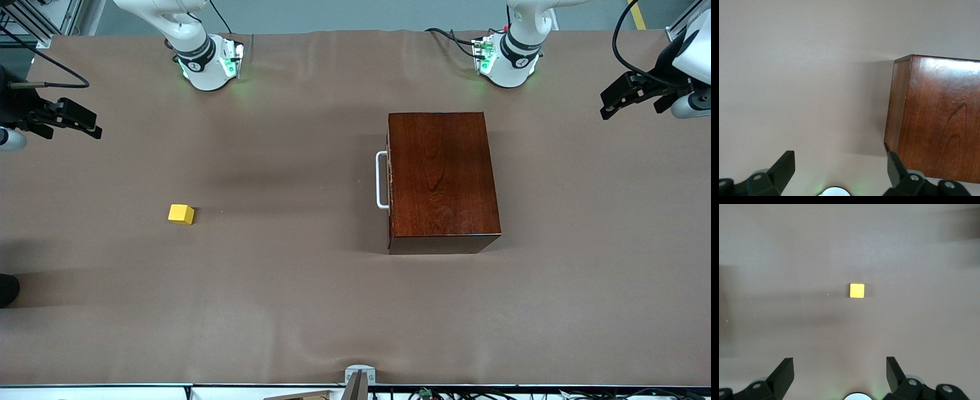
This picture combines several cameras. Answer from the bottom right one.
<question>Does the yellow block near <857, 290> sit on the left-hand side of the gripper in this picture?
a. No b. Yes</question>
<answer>a</answer>
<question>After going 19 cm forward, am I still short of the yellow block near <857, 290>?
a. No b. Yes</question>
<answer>b</answer>
